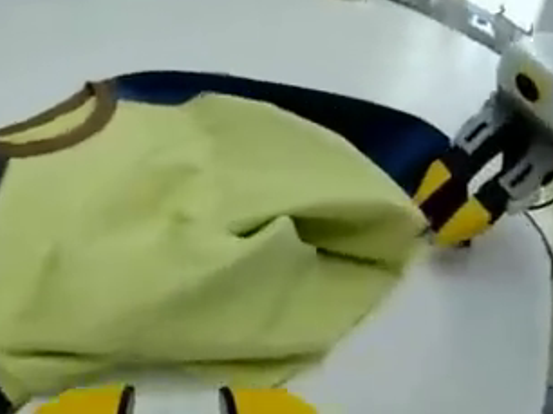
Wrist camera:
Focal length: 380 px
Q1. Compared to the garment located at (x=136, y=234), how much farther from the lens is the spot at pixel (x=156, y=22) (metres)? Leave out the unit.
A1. 0.32

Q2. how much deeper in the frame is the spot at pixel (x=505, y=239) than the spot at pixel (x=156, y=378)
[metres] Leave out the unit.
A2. 0.17

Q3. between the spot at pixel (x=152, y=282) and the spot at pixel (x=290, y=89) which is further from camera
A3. spot at pixel (x=290, y=89)

